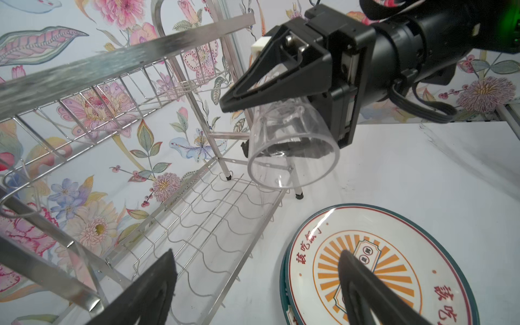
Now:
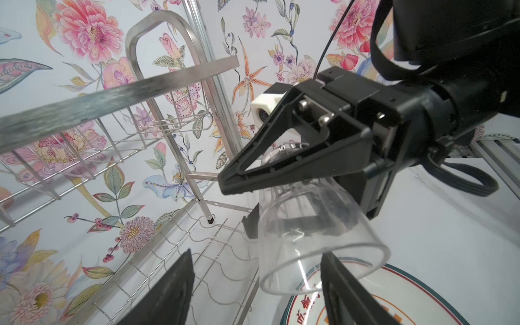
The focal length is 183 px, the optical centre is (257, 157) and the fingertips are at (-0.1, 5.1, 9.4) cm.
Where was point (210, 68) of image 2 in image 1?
[227, 26]
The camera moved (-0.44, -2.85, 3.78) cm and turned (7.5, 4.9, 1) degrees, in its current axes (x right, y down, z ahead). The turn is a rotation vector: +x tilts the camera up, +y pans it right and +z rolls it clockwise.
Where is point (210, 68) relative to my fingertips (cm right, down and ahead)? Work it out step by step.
Same point in image 1: (227, 26)
Lens distortion: small, but non-square pixels can throw off triangulation
Estimated depth ≈ 18.2 cm
Right of the camera ≈ -4.7 cm
Down from the camera ≈ -8.3 cm
From the fingertips = (right, down, depth) − fingertips = (-4.7, -8.3, 18.2) − (-0.1, 5.1, 9.4) = (-4.6, -13.4, 8.8) cm
Between the fingers? no
